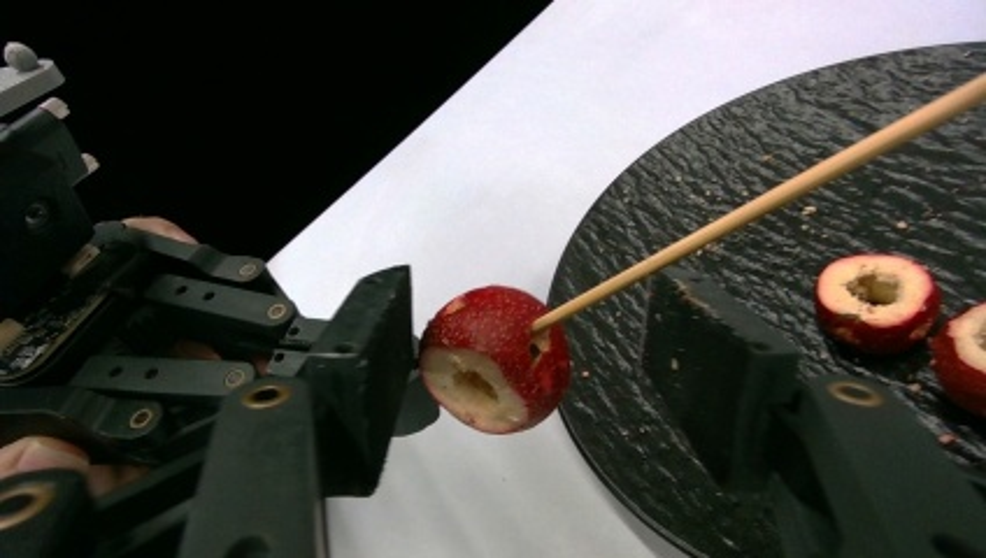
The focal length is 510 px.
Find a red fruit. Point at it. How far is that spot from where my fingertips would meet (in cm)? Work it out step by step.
Where the fingertips would meet: at (532, 308), depth ~ 11.2 cm
Red fruit: at (959, 338), depth ~ 12.3 cm
Ahead = object depth - fingertip depth = 12.3 - 11.2 = 1.1 cm
Right of the fingertips ~ 10.6 cm
Down from the fingertips ~ 0.8 cm
Total distance = sqrt(ahead**2 + right**2 + down**2) = sqrt(1.1**2 + 10.6**2 + 0.8**2) = 10.7 cm
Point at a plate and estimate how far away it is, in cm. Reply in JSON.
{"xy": [905, 205], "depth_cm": 17.1}
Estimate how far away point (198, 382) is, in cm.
12.8
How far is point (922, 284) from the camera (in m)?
0.14
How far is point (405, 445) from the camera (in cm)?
24.5
